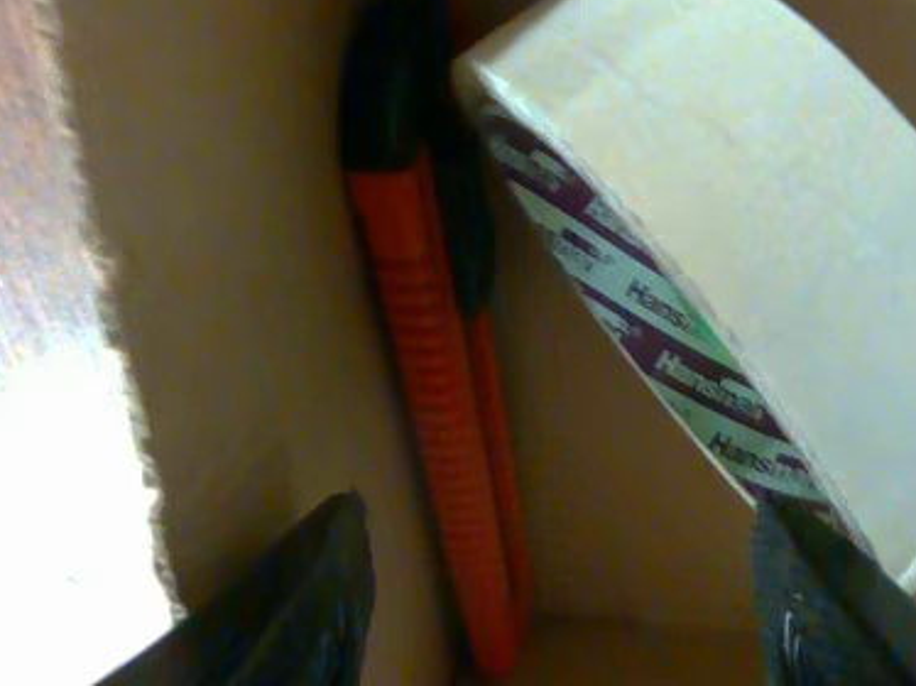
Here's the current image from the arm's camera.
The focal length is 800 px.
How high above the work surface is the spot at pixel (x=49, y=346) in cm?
Measured up from the work surface, the spot at pixel (x=49, y=346) is at 0.0 centimeters.
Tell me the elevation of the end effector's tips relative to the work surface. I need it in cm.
The fingertips are 7.6 centimeters off the work surface.
